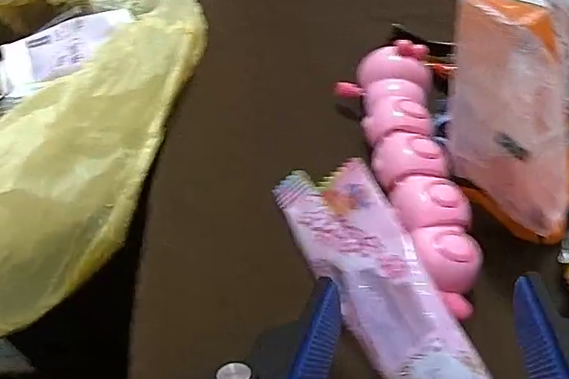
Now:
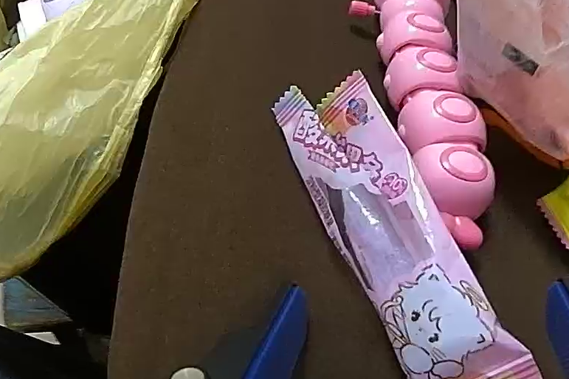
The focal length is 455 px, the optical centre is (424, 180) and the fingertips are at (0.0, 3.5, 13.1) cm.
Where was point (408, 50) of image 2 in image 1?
[396, 135]
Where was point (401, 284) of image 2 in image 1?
[408, 356]
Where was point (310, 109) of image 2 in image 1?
[315, 194]
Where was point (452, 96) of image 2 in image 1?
[439, 182]
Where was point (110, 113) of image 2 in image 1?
[114, 182]
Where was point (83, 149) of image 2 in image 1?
[87, 217]
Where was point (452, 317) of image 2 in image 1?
out of view
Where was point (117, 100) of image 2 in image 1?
[121, 170]
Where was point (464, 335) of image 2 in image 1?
out of view
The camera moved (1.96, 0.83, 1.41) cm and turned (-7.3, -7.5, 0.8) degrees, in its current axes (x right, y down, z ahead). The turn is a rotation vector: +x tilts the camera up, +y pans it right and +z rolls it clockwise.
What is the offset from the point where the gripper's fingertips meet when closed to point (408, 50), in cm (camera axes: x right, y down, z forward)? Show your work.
Match in image 1: (396, 135)
Lens distortion: small
Corrected for the turn = (396, 135) rotated by (7.3, 7.5, -0.8) degrees = (455, 75)
Disparity in x = 455 - 408 = 47 px
Pixels from centre = 455 - 424 = 31 px
Depth = (focal length * move right - pixels from centre * move ahead) / disparity = (455 * 1.96 - 31 * 1.41) / 47 = (891.8 - 43.71) / 47 = 848.09 / 47 = 18.0 cm
Right of the camera ~ -0.7 cm
Down from the camera ~ -5.3 cm
Offset = (right, down, depth) - fingertips = (-0.7, -5.3, 18.0) - (0.0, 3.5, 13.1) = (-0.7, -8.8, 4.9) cm
Between the fingers? no
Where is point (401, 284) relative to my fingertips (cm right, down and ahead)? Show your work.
Match in image 1: (408, 356)
Lens distortion: small
Corrected for the turn = (408, 356) rotated by (7.3, 7.5, -0.8) degrees = (469, 292)
Disparity in x = 469 - 401 = 68 px
Pixels from centre = 469 - 424 = 45 px
Depth = (focal length * move right - pixels from centre * move ahead) / disparity = (455 * 1.96 - 45 * 1.41) / 68 = (891.8 - 63.45) / 68 = 828.35 / 68 = 12.2 cm
Right of the camera = (x - centre x) * depth / focal length = (401 - 424) * 12.2 / 455 = -0.6 cm
Down from the camera = (y - centre y) * depth / focal length = (284 - 180) * 12.2 / 455 = 2.8 cm
Offset = (right, down, depth) - fingertips = (-0.6, 2.8, 12.2) - (0.0, 3.5, 13.1) = (-0.6, -0.7, -0.9) cm
Between the fingers? yes
